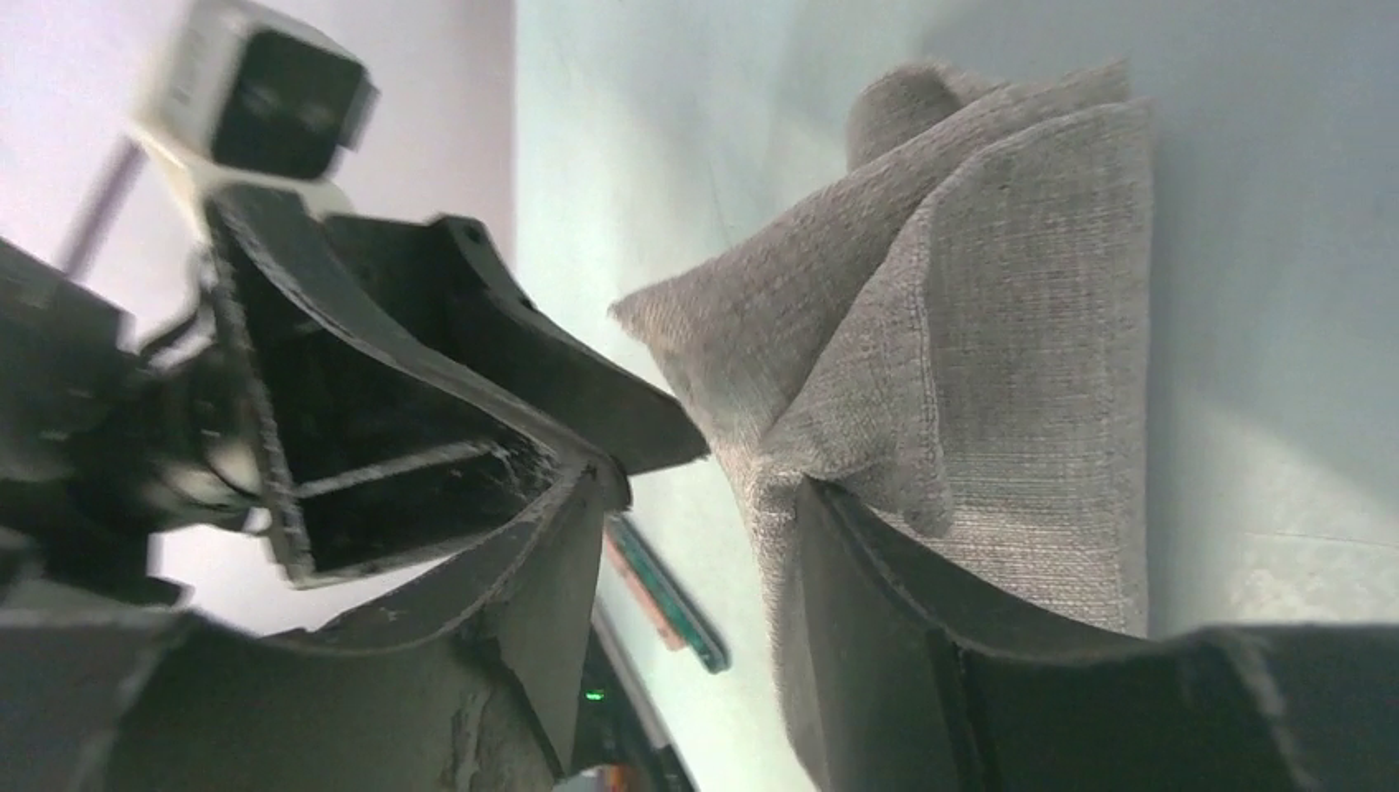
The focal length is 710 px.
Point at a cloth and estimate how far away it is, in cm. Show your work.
Location: (901, 347)
Edges: (716, 455), (1147, 307)
Apparent size = sqrt((1147 - 716)^2 + (455 - 307)^2) = 456 px
Physical size ≈ 8.5 cm
Depth = focal length * physical size / apparent size = 710 * 8.5 / 456 = 13.2 cm
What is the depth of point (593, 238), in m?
0.376
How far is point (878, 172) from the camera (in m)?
0.132
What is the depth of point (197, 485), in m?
0.222
